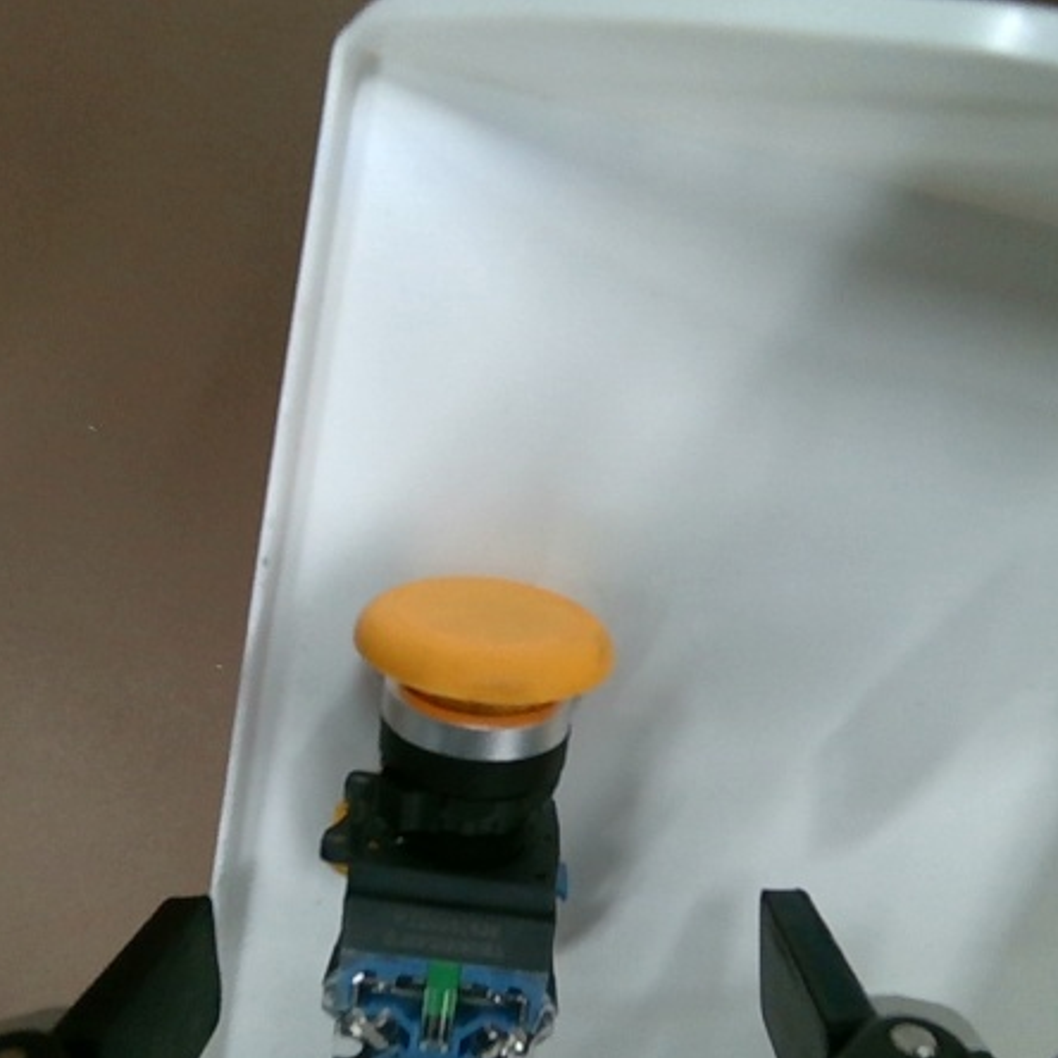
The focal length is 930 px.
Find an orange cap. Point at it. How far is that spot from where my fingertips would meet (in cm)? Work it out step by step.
Where the fingertips would meet: at (488, 908), depth: about 16.4 cm
Orange cap: at (492, 642), depth: about 13.0 cm
Forward = object depth - fingertip depth = 13.0 - 16.4 = -3.4 cm
Right of the fingertips: about 0.3 cm
Down from the fingertips: about -5.0 cm
Straight-line distance = sqrt(forward^2 + right^2 + down^2) = sqrt((-3.4)^2 + 0.3^2 + (-5.0)^2) = 6.1 cm
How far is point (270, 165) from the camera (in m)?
0.341
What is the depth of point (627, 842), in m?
0.170
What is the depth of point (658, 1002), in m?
0.181
